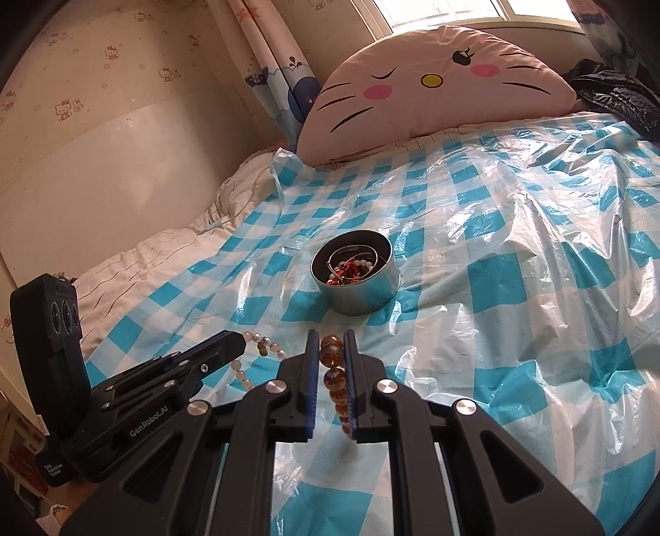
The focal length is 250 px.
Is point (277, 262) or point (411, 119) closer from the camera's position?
point (277, 262)

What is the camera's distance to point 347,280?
28.0 cm

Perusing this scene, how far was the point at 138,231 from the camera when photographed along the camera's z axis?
2.180 ft

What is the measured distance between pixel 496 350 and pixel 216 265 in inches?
20.36

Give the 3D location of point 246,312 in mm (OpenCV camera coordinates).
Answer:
(-129, 54, 368)

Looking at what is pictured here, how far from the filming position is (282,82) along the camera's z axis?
788 millimetres

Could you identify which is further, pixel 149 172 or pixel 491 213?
pixel 149 172

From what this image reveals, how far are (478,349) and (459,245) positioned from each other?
14.1 cm

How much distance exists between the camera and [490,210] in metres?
0.29

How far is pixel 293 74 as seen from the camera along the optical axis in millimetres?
789

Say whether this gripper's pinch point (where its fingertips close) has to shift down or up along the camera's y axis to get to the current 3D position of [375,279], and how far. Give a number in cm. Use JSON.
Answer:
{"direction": "up", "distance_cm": 3.4}

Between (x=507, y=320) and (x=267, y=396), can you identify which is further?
(x=507, y=320)

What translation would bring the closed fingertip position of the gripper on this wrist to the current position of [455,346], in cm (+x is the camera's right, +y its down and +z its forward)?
(10.3, 2.2, 6.1)

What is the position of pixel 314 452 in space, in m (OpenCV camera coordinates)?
(-0.013, 0.132, 0.158)

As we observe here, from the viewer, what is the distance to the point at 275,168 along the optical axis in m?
0.74

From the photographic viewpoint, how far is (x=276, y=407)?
71 millimetres

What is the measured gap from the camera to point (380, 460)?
0.13 m

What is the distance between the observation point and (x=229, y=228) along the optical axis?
26.93 inches

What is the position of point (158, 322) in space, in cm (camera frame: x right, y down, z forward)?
(-28.3, 7.5, 34.2)

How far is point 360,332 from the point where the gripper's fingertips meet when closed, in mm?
133

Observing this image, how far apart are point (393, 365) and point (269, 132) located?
1326mm

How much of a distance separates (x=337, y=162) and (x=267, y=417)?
0.95m

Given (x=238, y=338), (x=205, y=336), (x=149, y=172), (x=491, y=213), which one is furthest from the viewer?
(x=149, y=172)

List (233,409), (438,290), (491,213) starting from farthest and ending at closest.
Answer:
(491,213), (438,290), (233,409)

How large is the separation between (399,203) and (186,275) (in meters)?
0.45

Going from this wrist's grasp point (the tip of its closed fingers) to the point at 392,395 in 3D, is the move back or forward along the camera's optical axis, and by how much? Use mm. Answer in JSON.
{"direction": "back", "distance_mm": 58}

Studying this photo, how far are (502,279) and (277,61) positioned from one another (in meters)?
1.11
